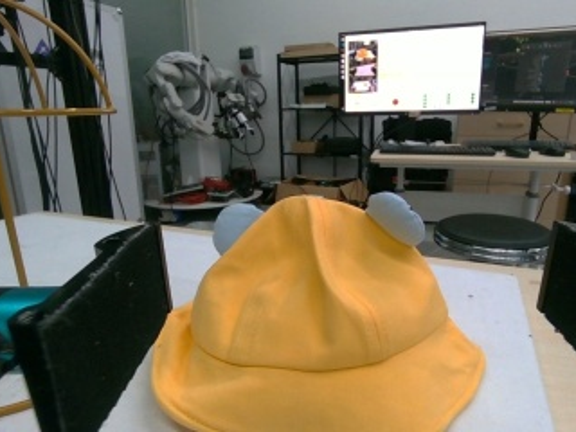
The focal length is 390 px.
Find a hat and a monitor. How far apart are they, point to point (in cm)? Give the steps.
Hat: at (315, 342), depth ≈ 22.1 cm
Monitor: at (411, 67), depth ≈ 170.4 cm
Difference in the image plane ≈ 83.9 cm
Depth difference = 170.4 − 22.1 = 148.3 cm
Straight-line distance = √(difference in the image plane² + depth difference²) = √(83.9² + 148.3²) = 170.4 cm
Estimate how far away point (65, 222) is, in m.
0.654
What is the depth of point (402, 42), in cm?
169.2
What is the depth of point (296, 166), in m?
3.636
